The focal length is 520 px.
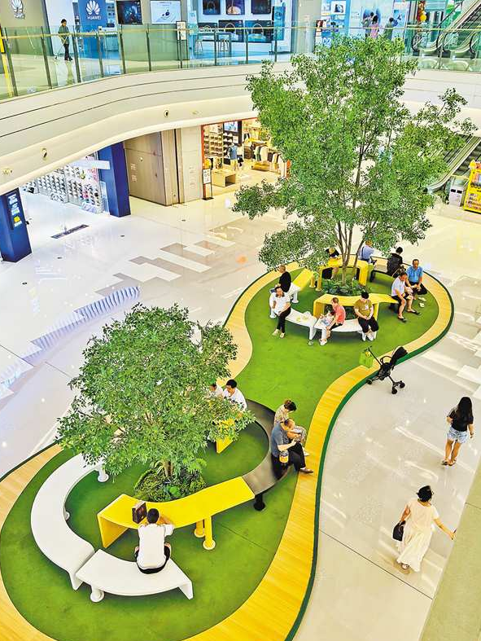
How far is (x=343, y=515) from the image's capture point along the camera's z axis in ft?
20.6

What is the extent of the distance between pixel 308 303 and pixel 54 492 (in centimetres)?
667

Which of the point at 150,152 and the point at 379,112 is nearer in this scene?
the point at 379,112

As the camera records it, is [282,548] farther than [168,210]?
No

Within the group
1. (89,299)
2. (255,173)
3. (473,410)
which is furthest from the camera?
(255,173)

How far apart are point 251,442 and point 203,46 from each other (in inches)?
465

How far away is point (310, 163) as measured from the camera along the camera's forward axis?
8.30m

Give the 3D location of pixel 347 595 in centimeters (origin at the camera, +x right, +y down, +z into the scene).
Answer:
(111, 286, 537)

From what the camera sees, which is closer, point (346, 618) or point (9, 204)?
point (346, 618)

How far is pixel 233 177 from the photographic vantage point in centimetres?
1948

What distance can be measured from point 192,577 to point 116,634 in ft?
2.97

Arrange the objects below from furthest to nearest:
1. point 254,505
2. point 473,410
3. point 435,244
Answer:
point 435,244
point 473,410
point 254,505

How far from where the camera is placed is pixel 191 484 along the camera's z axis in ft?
20.7

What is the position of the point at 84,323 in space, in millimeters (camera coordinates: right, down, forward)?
(-3162, 67, 10556)

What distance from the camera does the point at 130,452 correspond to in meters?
5.01

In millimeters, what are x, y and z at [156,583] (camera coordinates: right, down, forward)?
(-822, 2583, 5106)

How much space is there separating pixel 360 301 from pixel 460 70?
7527 millimetres

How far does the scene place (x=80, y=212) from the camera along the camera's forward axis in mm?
16914

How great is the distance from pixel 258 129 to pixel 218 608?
20.4 metres

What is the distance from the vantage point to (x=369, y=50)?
329 inches

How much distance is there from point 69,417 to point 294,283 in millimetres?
6986

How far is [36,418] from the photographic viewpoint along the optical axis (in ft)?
26.3

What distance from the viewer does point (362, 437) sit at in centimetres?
753
